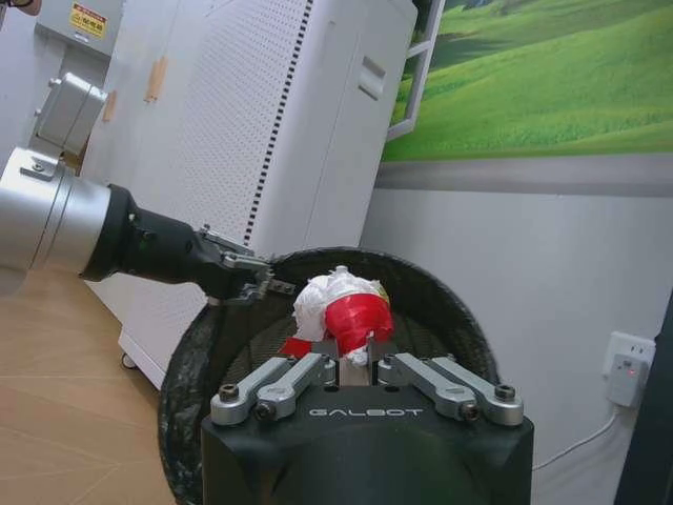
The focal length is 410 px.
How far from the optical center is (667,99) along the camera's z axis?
2.462ft

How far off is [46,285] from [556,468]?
2.00m

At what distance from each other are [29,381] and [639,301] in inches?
49.84

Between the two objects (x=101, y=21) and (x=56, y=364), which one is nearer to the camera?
(x=56, y=364)

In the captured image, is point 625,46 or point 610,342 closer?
point 610,342

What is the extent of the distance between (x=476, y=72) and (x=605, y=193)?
0.48 m

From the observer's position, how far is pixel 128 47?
204.4 centimetres

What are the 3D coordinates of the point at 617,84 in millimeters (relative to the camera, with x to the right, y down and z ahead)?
(577, -341, 816)

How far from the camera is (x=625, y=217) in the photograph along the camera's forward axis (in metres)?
0.76

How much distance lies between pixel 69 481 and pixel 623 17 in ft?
4.34

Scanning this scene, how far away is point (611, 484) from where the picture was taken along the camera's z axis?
698 mm

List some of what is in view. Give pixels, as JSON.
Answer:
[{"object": "wad", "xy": [343, 310]}]

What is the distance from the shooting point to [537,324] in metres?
0.84

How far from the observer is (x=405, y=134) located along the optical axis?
3.993 ft

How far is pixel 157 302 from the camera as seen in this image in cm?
101.5

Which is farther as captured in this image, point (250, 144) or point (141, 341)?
point (141, 341)

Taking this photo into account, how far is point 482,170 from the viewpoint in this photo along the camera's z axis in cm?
100.8

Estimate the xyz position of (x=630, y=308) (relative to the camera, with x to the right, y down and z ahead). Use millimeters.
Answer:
(538, 97, 728)
